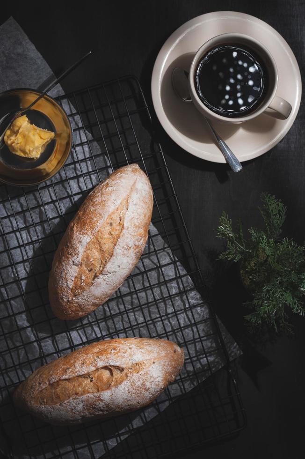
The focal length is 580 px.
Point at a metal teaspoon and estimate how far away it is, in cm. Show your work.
Location: (186, 98)
Edges: (172, 70), (239, 170)
Span in the image = √((239 - 172)² + (170 - 70)²) = 120 px
Actual span ≈ 12.0 cm
Depth = focal length · actual span / span in the image = 580 · 12.0 / 120 = 58.0 cm
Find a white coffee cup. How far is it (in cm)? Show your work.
Location: (272, 79)
Edges: (198, 50), (289, 114)
Span in the image = √((289 - 198)² + (114 - 50)²) = 111 px
Actual span ≈ 10.6 cm
Depth = focal length · actual span / span in the image = 580 · 10.6 / 111 = 55.4 cm
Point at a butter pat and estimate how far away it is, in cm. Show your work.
Location: (26, 138)
Edges: (5, 132), (47, 144)
Span in the image = √((47 - 5)² + (144 - 132)²) = 44 px
Actual span ≈ 4.3 cm
Depth = focal length · actual span / span in the image = 580 · 4.3 / 44 = 56.7 cm
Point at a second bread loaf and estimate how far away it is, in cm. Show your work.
Location: (102, 244)
Edges: (61, 318), (141, 171)
Span in the image = √((141 - 61)² + (318 - 171)²) = 167 px
Actual span ≈ 16.4 cm
Depth = focal length · actual span / span in the image = 580 · 16.4 / 167 = 57.0 cm
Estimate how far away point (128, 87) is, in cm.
61.4
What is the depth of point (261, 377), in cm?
63.1
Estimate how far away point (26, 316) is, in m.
0.60
